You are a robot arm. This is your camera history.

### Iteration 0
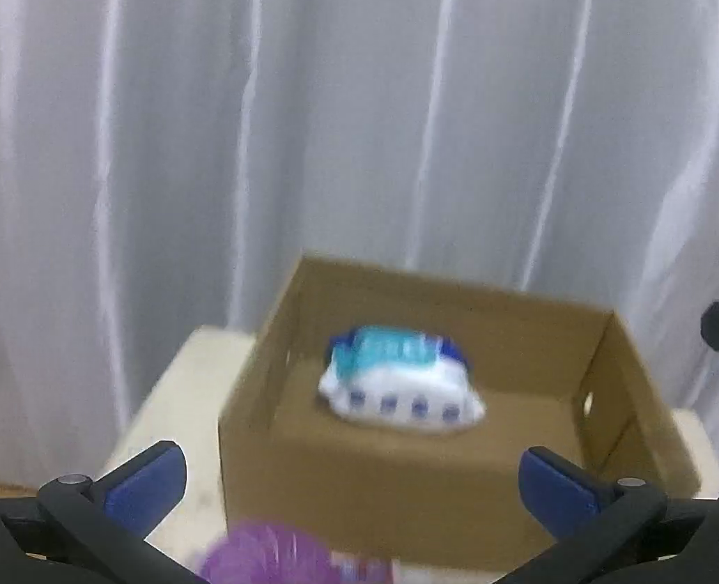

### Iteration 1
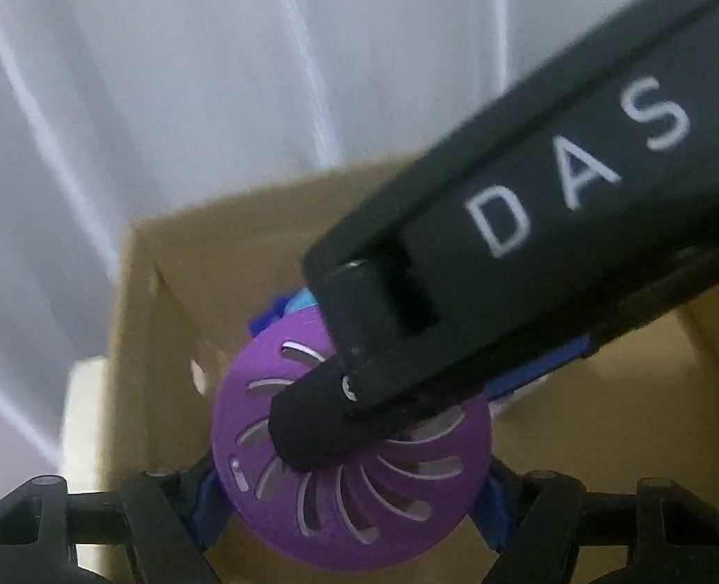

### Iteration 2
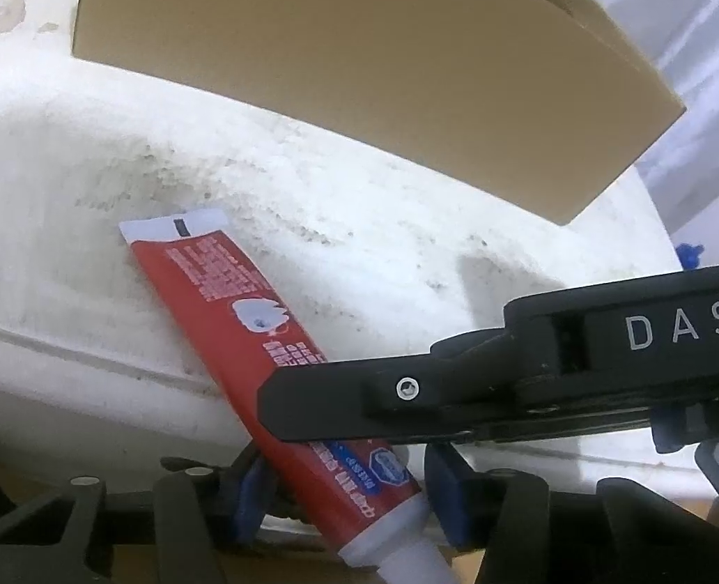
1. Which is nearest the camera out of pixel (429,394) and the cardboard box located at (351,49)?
From the camera's viewpoint, the closer of pixel (429,394) and the cardboard box located at (351,49) is pixel (429,394).
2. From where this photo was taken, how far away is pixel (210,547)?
Seen from the camera, pixel (210,547) lies at a depth of 6.9 cm.
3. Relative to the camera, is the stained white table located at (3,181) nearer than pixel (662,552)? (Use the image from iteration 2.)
Nope
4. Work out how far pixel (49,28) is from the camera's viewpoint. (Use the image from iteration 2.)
Relative to the camera, pixel (49,28) sits at a depth of 18.1 cm.
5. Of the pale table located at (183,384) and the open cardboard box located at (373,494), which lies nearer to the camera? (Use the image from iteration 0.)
The pale table located at (183,384) and the open cardboard box located at (373,494) differ in depth, and the closer of them is the open cardboard box.
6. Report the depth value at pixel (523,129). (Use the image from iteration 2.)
The distance from the camera to pixel (523,129) is 21.4 cm.
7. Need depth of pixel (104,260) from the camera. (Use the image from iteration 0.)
The distance from the camera to pixel (104,260) comes out to 49.6 cm.
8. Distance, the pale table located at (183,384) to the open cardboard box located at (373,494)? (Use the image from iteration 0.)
The Euclidean distance from the pale table located at (183,384) to the open cardboard box located at (373,494) measures 22.3 cm.
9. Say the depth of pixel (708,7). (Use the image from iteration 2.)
In camera coordinates, pixel (708,7) has a depth of 47.0 cm.
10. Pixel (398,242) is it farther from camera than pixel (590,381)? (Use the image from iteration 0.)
Yep
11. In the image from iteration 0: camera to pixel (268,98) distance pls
Relative to the camera, pixel (268,98) sits at a depth of 50.3 cm.
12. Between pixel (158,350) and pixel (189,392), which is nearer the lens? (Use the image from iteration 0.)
Looking at pixel (189,392) and pixel (158,350), the camera sits closer to pixel (189,392).
